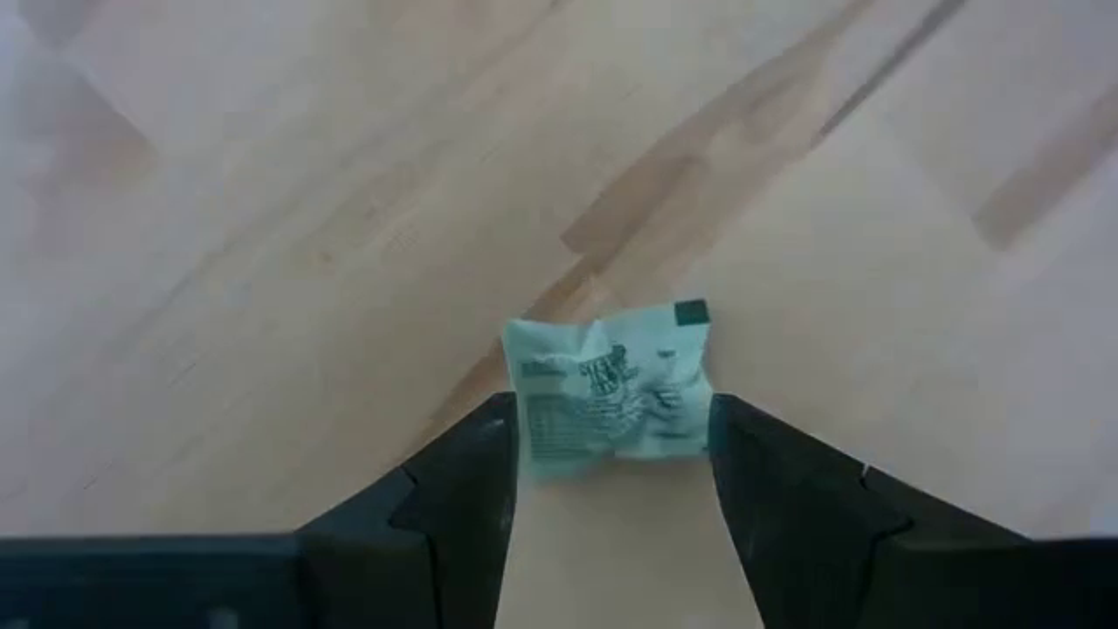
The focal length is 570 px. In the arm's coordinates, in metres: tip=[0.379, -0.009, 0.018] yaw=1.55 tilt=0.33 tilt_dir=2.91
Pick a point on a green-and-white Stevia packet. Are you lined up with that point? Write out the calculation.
Green-and-white Stevia packet: pixel (612, 385)
Where the gripper would land: (605, 405)
Offset right in the image: about 0.002 m
Offset up in the image: about 0.004 m
Image right, in the arm's axes = (cos(yaw), sin(yaw)) = (cos(1.55), sin(1.55)) = (0.021, 1.000)
Image up, in the arm's axes = (-sin(yaw), cos(yaw)) = (-1.000, 0.021)
Move = offset right * image right + offset up * image up = 0.002 * (0.021, 1.000) + 0.004 * (-1.000, 0.021) = (-0.004, 0.002) m
Goal = tip + move = (0.379, -0.009) + (-0.004, 0.002) = (0.375, -0.007) m
Length of the move = sqrt((-0.004)^2 + 0.002^2) = 0.004 m
Lined up (within 0.02 m)? 0.004 < 0.02, so yes
